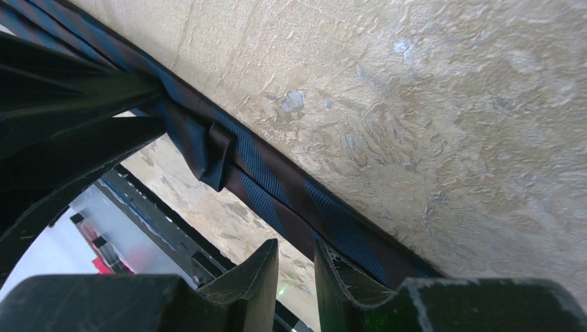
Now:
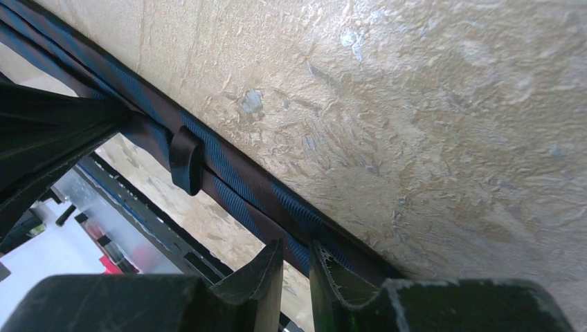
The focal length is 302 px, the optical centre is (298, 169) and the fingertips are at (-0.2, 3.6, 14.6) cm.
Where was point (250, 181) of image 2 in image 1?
[281, 177]
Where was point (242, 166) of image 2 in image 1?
[275, 162]
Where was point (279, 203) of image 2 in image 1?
[308, 199]
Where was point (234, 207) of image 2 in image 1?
[259, 203]
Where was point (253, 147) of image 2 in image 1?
[286, 145]
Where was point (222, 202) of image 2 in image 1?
[246, 198]
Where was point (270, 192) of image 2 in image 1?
[301, 188]
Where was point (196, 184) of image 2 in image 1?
[222, 180]
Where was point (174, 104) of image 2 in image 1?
[207, 101]
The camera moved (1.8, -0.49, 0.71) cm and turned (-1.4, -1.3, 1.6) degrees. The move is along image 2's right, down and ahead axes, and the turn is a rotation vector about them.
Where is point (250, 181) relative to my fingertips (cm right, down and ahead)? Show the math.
Match in image 1: (281, 177)
Lens distortion: small
Corrected for the turn = (281, 177) rotated by (1.4, 1.3, -1.6) degrees = (288, 170)
Parallax in x = 288 - 250 = 38 px
Pixels from centre = 288 - 298 = -10 px
Depth = (focal length · move right - pixels from centre · move ahead) / parallax = (302 · 1.8 - (-10) · 0.71) / 38 = (543.6 - (-7.1)) / 38 = 550.7 / 38 = 14.5 cm
Right of the camera = (x - centre x) · depth / focal length = (250 - 298) · 14.5 / 302 = -2.3 cm
Down from the camera = (y - centre y) · depth / focal length = (181 - 169) · 14.5 / 302 = 0.6 cm
From the fingertips = (right, down, depth) - fingertips = (-2.3, 0.6, 14.5) - (-0.2, 3.6, 14.6) = (-2.1, -3.0, -0.1) cm
Between the fingers? no
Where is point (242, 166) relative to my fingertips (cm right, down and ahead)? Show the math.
Match in image 1: (275, 162)
Lens distortion: small
Corrected for the turn = (275, 162) rotated by (1.4, 1.3, -1.6) degrees = (282, 155)
Parallax in x = 282 - 242 = 40 px
Pixels from centre = 282 - 298 = -16 px
Depth = (focal length · move right - pixels from centre · move ahead) / parallax = (302 · 1.8 - (-16) · 0.71) / 40 = (543.6 - (-11.36)) / 40 = 554.96 / 40 = 13.9 cm
Right of the camera = (x - centre x) · depth / focal length = (242 - 298) · 13.9 / 302 = -2.6 cm
Down from the camera = (y - centre y) · depth / focal length = (166 - 169) · 13.9 / 302 = -0.1 cm
From the fingertips = (right, down, depth) - fingertips = (-2.6, -0.1, 13.9) - (-0.2, 3.6, 14.6) = (-2.4, -3.7, -0.7) cm
Between the fingers? no
